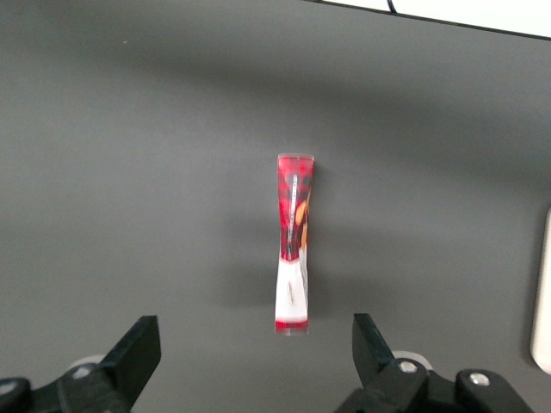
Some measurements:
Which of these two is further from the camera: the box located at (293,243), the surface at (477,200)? The surface at (477,200).
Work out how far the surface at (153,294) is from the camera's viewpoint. 0.507 m.
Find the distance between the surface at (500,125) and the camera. 0.467 m.
